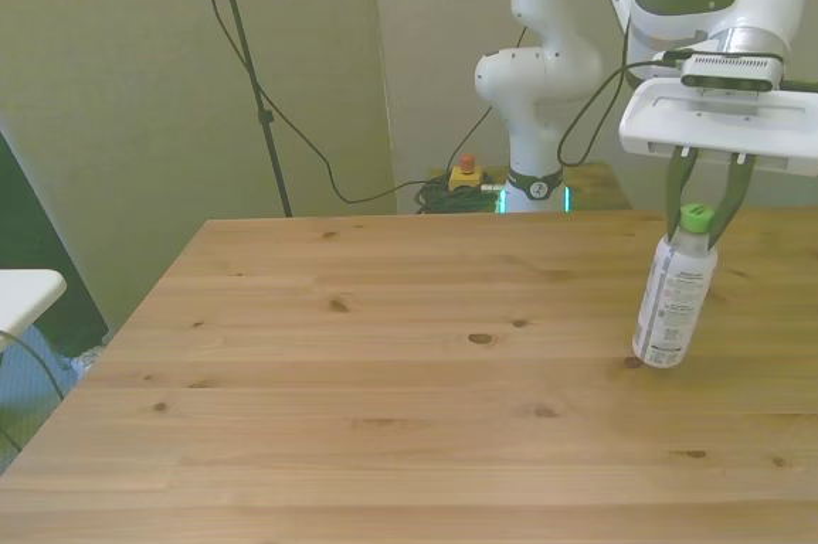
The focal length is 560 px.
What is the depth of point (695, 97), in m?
0.579
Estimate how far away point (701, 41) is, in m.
0.610
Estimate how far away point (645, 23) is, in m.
0.614
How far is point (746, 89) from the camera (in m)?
0.548
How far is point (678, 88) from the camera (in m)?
0.586
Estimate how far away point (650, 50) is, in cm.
64.4
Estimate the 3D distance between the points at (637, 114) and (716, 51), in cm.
9.5
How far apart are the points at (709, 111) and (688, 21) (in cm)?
10.6
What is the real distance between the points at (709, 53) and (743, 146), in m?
0.108
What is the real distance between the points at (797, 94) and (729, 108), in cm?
5.9
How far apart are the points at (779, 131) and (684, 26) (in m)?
0.158
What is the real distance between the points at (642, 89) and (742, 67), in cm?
9.6
